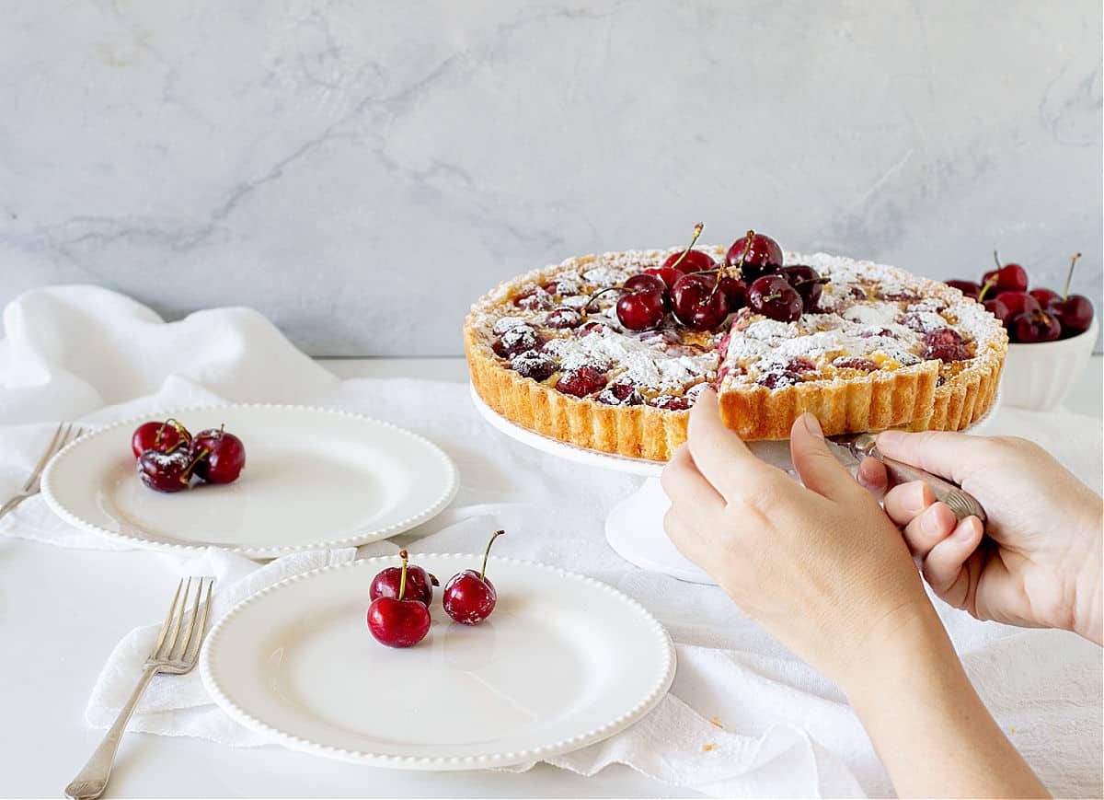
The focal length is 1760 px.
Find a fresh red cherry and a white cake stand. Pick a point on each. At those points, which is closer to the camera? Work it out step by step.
Fresh red cherry: pixel (398, 616), depth ≈ 80.2 cm
White cake stand: pixel (644, 502), depth ≈ 96.5 cm
Comparison: 80.2 < 96.5
Closer to the camera: fresh red cherry
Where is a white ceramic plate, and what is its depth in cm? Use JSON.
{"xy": [445, 678], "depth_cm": 79.0}
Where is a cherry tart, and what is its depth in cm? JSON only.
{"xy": [738, 349], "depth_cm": 89.1}
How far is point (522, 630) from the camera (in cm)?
82.8
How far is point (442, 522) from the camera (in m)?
0.97
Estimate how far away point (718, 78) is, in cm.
120.7
